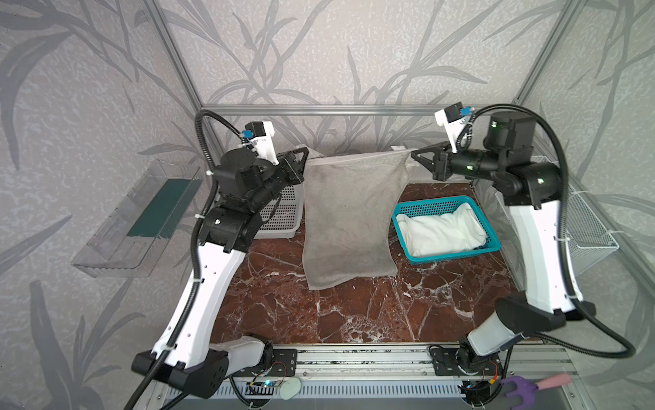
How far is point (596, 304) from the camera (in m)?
0.685
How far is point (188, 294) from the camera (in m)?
0.394
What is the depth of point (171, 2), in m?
0.727
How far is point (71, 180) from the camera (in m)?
0.532
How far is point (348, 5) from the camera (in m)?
0.741
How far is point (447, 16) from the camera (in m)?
0.761
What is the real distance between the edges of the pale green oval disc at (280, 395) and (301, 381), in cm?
6.3
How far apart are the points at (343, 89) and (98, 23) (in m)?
0.670
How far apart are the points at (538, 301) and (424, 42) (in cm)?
80.1
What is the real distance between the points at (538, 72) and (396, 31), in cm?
50.3
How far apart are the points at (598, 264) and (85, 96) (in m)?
1.307
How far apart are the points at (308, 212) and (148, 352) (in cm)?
49.7
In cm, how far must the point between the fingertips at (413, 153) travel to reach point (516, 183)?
24.3
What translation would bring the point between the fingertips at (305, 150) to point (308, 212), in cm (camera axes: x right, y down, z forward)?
-2.1, 15.4, 19.4
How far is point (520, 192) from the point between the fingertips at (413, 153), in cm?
24.9
